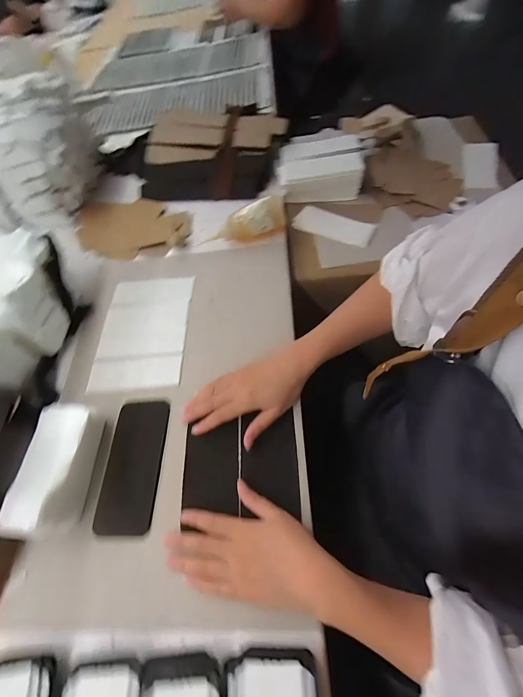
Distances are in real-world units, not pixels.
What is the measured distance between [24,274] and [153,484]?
0.36m

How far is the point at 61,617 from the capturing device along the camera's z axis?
1.148 feet

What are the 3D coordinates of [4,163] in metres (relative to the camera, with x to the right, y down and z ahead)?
(-0.486, -0.351, 0.611)

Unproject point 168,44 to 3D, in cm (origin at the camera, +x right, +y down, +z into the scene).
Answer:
(-33.6, -109.8, 116.5)

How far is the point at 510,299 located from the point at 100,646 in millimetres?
494

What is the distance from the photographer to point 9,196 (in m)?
0.64

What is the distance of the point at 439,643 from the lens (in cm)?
27.6

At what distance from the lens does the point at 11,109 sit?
606mm

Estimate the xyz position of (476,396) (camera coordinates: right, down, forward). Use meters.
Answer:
(0.168, 0.037, 0.252)

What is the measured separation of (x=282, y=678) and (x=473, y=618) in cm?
17.6

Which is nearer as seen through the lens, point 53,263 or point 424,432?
point 424,432

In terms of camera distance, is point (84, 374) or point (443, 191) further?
point (443, 191)

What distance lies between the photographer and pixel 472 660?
266 mm

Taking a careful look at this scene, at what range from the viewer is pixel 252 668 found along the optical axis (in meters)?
0.29

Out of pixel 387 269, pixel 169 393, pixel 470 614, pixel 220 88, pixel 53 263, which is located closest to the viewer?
pixel 470 614

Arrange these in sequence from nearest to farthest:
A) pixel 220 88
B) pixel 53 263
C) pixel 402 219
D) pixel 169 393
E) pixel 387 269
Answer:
1. pixel 387 269
2. pixel 169 393
3. pixel 53 263
4. pixel 402 219
5. pixel 220 88

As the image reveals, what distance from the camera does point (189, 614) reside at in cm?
34.0

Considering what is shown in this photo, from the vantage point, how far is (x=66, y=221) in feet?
2.26

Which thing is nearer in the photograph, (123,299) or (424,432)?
(424,432)

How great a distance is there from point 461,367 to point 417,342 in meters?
0.18

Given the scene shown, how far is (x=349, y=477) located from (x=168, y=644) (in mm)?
293

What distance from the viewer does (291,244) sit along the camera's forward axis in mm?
605

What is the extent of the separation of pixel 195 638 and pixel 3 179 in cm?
80.7
